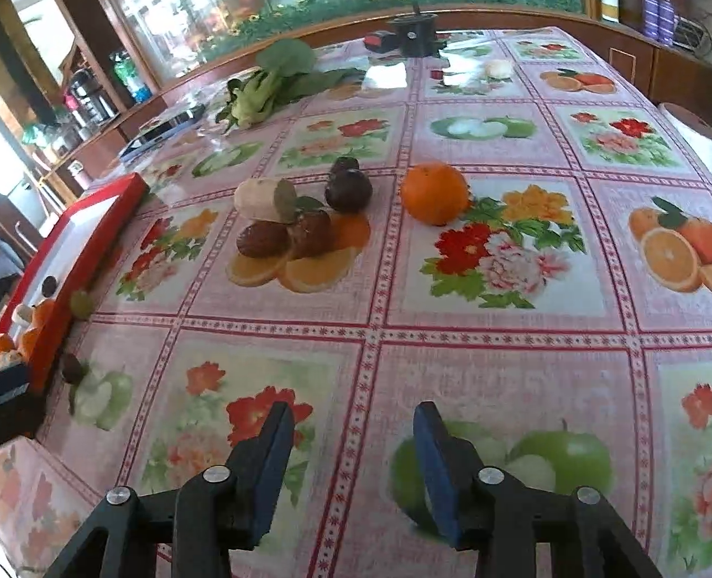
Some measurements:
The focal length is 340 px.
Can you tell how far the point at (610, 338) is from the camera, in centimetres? Depth: 11.7 cm.
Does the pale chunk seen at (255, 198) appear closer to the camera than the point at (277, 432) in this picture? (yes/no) No.
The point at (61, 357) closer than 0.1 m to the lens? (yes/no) No.
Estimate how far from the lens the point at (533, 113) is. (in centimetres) 23.6 cm or so.
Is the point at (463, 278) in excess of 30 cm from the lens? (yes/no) No.
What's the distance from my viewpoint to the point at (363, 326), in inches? The point at (363, 326) sits about 6.1 in away.
